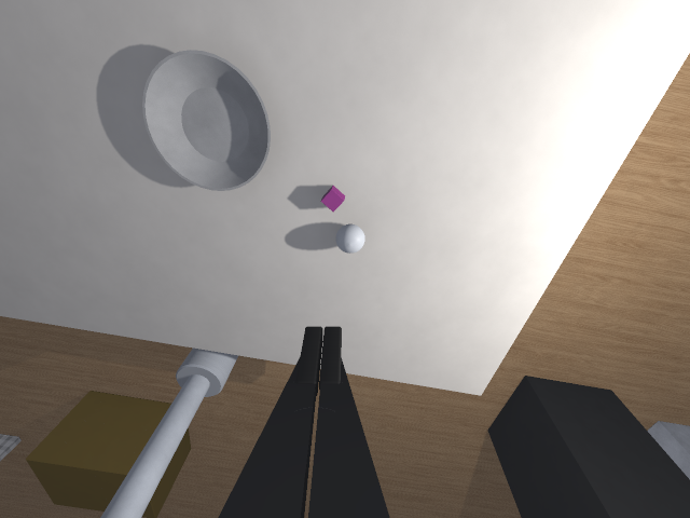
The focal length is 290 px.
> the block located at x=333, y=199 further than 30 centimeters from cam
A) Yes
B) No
A)
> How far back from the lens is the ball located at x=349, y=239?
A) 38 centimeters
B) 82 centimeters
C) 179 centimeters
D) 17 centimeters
A)
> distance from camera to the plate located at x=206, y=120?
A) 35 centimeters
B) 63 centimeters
A)
